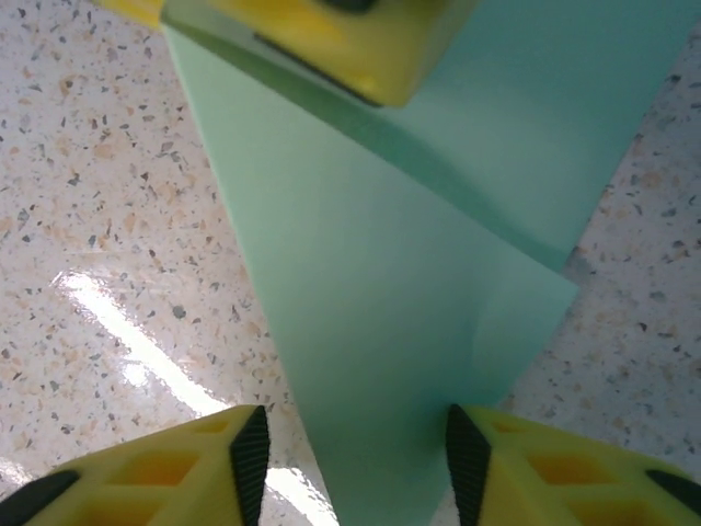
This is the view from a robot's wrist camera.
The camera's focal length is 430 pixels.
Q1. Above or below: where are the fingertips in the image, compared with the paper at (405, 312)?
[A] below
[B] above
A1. [A] below

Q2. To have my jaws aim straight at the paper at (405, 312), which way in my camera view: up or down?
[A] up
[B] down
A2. [A] up

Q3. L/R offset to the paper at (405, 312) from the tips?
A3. right: 0.5 in

